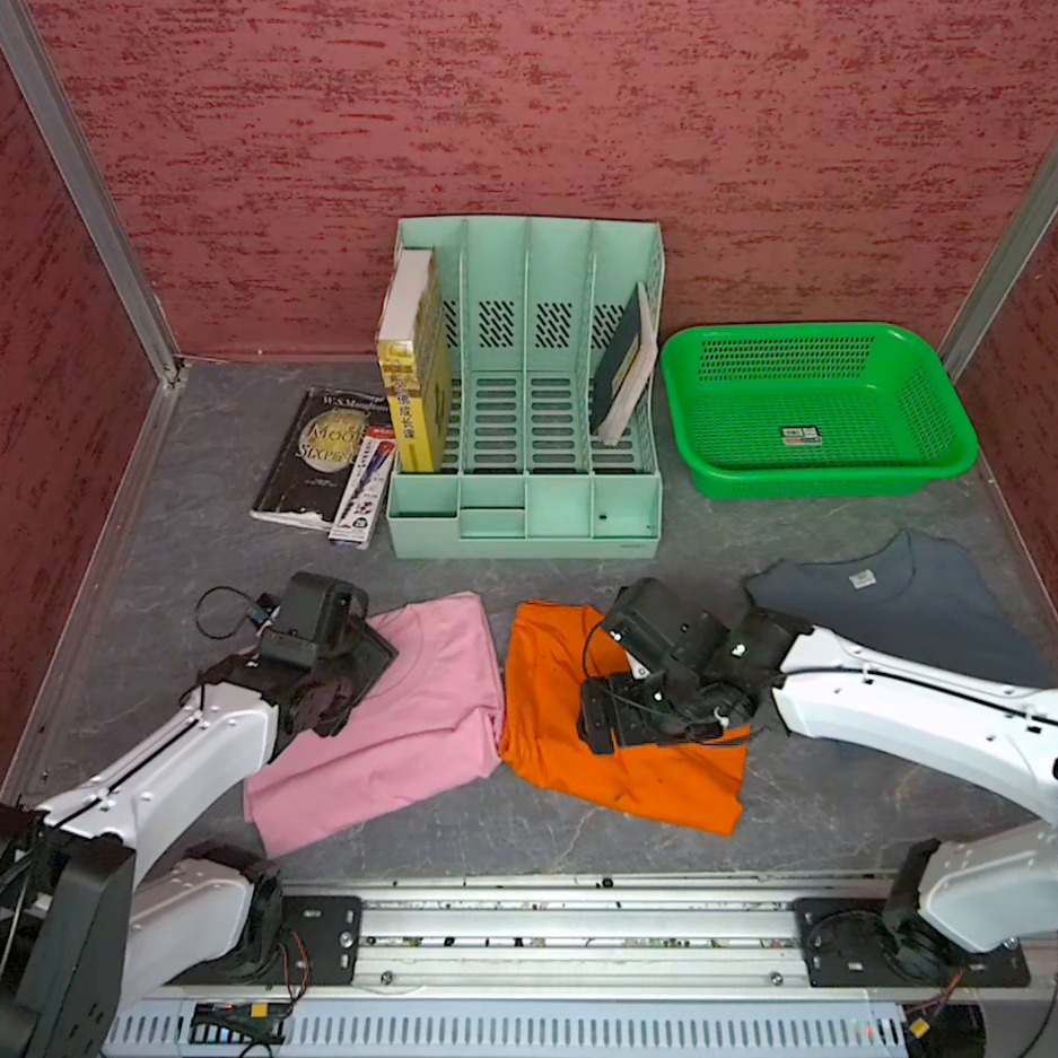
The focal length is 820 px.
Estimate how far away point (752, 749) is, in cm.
87.3
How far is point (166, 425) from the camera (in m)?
1.184
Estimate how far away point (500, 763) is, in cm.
82.9
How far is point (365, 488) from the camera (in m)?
1.039
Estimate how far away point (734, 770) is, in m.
0.850
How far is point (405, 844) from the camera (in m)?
0.811
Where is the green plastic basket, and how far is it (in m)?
(758, 412), 1.171 m
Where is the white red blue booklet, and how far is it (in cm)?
(366, 483), 104.8 cm
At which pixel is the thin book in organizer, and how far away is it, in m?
(627, 373), 1.029 m
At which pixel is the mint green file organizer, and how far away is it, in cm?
(554, 376), 120.5 cm
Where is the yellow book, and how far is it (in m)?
(419, 372), 0.910 m
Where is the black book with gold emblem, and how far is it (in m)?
(305, 480), 1.068 m
